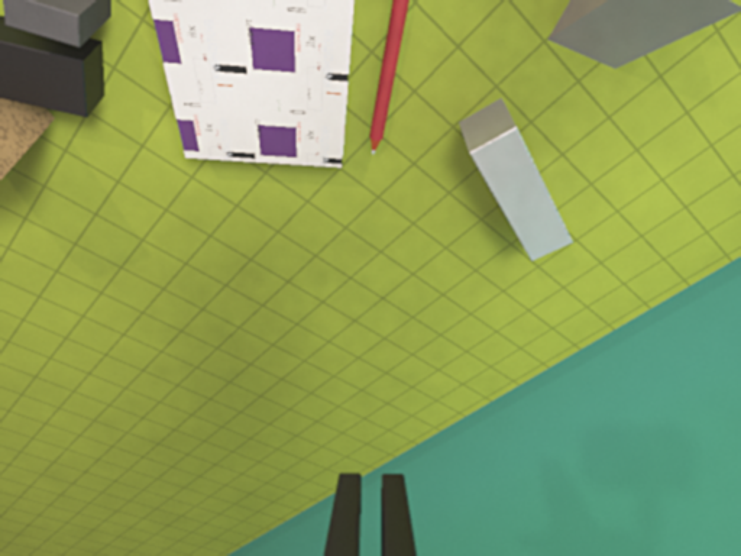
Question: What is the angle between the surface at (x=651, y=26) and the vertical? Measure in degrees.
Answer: 41 degrees

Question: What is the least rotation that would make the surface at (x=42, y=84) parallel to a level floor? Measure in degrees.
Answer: 0 degrees

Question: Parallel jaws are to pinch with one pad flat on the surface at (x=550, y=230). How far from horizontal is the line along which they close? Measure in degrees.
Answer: 90 degrees

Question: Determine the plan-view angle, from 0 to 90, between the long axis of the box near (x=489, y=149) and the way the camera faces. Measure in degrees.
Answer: 30 degrees

